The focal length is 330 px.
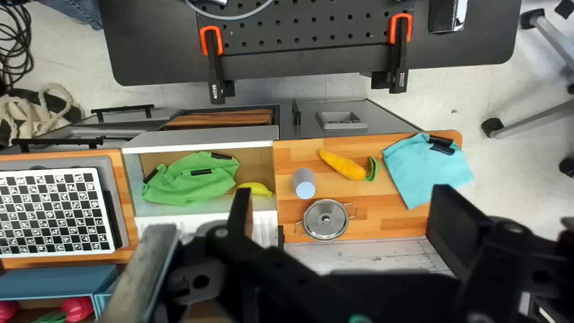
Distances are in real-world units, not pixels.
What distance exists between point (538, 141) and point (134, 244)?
57.53 inches

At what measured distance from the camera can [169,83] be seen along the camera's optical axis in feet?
1.728

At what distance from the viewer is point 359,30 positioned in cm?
48.2

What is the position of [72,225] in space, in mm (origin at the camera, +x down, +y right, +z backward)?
(145, -480, -739)

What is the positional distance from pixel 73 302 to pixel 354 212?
1.987 feet

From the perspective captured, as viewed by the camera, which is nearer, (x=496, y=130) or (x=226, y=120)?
(x=226, y=120)

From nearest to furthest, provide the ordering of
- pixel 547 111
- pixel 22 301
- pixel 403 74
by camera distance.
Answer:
pixel 403 74 → pixel 22 301 → pixel 547 111

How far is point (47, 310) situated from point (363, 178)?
28.96 inches

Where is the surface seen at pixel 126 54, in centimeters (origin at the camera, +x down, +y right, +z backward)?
(-16.6, -24.8, -51.1)

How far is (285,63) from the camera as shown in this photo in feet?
1.660

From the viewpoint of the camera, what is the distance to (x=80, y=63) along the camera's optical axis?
4.093 ft

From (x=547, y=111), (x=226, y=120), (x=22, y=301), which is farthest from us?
(x=547, y=111)

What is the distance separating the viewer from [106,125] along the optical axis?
106.3 cm

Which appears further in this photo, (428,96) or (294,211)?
(428,96)

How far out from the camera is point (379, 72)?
21.32 inches

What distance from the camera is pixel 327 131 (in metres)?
0.756

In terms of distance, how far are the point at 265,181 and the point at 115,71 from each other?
431 mm

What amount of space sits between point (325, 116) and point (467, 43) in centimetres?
44.5

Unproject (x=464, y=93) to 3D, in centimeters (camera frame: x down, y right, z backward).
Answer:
(-25.2, 66.4, -122.7)

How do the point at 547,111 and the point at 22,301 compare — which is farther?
the point at 547,111

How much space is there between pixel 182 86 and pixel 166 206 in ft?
1.992

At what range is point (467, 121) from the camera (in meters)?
1.261

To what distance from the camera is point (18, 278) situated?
2.393ft
